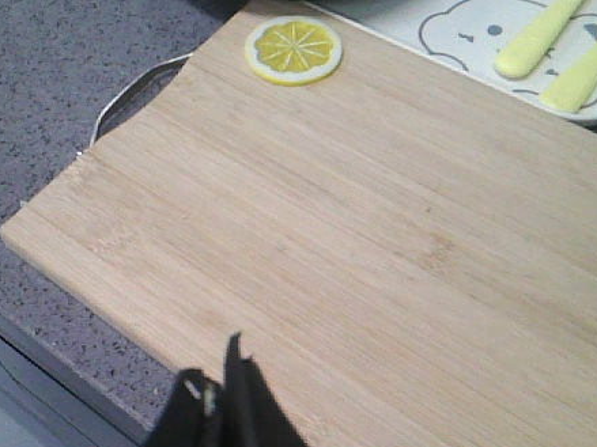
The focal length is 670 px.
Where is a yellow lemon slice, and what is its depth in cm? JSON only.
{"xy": [288, 49], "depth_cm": 40.4}
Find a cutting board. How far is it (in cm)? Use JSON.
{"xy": [419, 246], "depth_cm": 33.0}
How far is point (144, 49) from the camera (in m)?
0.44
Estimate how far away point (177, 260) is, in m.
0.33
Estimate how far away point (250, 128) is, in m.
0.38
